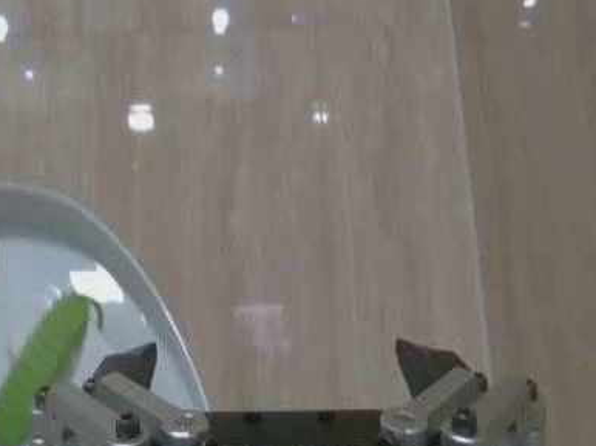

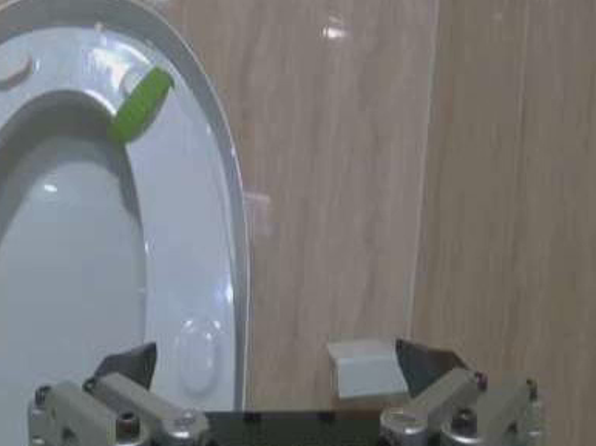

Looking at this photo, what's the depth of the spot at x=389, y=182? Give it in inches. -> 32.0 in.
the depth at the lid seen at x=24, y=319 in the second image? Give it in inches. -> 18.4 in.
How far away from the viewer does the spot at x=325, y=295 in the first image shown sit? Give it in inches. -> 22.8 in.
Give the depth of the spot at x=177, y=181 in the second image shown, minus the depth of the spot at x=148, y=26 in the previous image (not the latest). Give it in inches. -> -5.6 in.
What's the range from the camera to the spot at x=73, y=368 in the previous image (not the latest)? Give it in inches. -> 10.4 in.
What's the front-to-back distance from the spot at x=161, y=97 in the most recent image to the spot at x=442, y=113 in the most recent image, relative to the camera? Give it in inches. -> 12.3 in.
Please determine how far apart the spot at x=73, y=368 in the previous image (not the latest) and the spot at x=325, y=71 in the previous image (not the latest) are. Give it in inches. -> 17.2 in.
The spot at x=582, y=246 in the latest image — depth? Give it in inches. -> 18.4 in.
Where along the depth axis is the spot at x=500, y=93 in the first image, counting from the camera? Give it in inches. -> 22.4 in.
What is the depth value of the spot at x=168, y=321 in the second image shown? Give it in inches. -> 16.5 in.
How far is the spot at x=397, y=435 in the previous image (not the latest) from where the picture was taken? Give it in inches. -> 5.2 in.
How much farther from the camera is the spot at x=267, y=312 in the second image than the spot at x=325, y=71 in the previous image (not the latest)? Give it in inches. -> 6.3 in.
